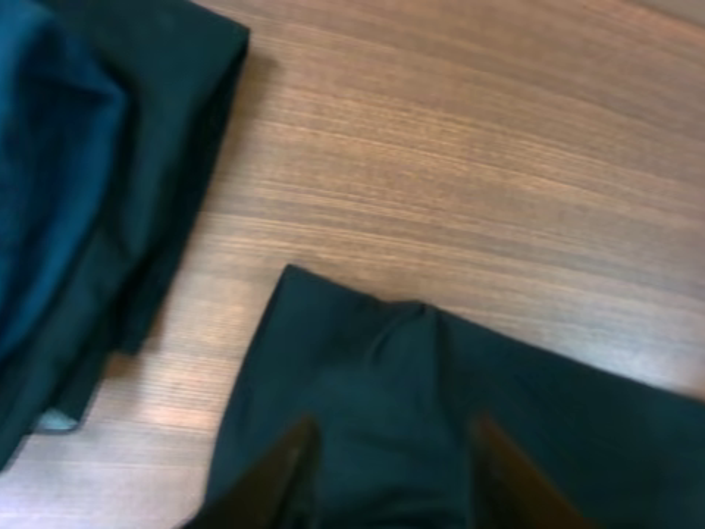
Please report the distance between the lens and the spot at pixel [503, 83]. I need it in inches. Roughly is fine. It's roughly 14in from the lens.
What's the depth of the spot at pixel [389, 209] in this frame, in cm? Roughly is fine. It's roughly 34cm from the lens.
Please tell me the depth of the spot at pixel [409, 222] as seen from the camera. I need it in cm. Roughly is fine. It's roughly 34cm from the lens.
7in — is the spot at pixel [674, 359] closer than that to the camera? No.
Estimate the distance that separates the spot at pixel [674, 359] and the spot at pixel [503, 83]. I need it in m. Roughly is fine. ~0.26m
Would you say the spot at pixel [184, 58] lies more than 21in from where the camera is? No.
